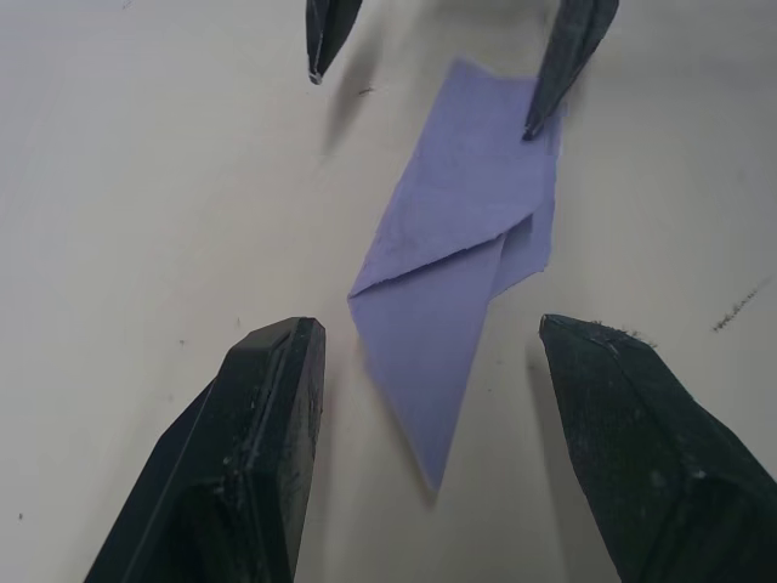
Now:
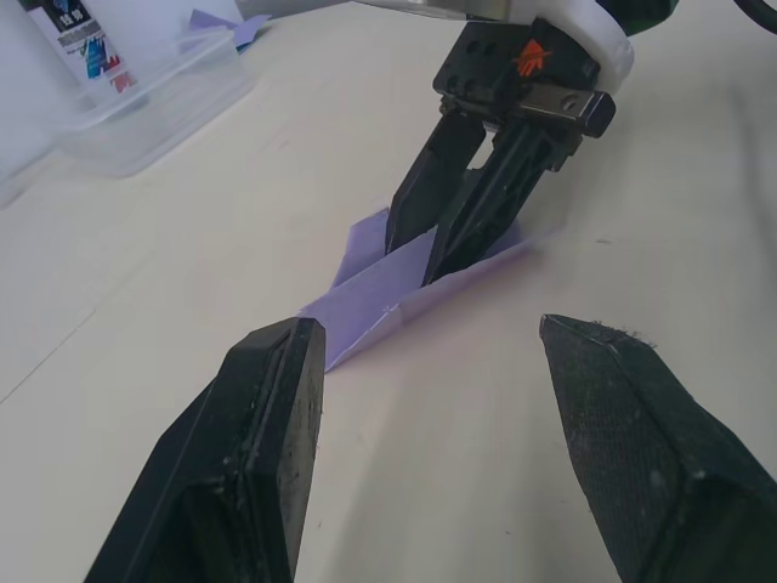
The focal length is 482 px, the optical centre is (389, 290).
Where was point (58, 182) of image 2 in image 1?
out of view
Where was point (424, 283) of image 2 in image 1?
moved
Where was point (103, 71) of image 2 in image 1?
out of view
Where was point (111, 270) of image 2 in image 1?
out of view
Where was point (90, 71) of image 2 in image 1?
out of view
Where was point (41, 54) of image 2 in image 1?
out of view
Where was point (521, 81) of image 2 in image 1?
out of view
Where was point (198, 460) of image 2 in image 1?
on the gripper
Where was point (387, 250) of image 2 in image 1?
moved
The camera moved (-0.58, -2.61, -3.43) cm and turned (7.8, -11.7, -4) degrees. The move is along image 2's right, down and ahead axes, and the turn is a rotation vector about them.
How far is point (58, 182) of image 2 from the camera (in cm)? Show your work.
In image 1: out of view, so can't triangulate
Depth ≈ 55.0 cm
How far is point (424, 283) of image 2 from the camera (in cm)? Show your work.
In image 1: it moved, so can't triangulate
Depth ≈ 20.1 cm
